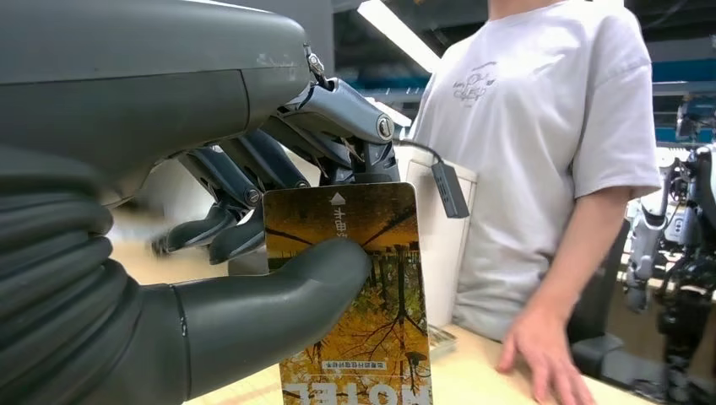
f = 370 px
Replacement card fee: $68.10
**Determine the distance from the person seen at 540,153 to the point at 540,137.**
approx. 2.3 cm

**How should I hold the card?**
Grip it gently between the thumb and fingers so that it doesn't bend or slip.

**distance camera the person seen at 540,153**
approx. 54.7 cm

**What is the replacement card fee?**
$68.10

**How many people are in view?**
There is one person in view.

**From the camera, how far is the point at 559,139?**
approx. 54.2 cm

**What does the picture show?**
A black robotic hand holds a card printed with autumn trees, while a person in a white T-shirt stands behind it with a hand on a table.

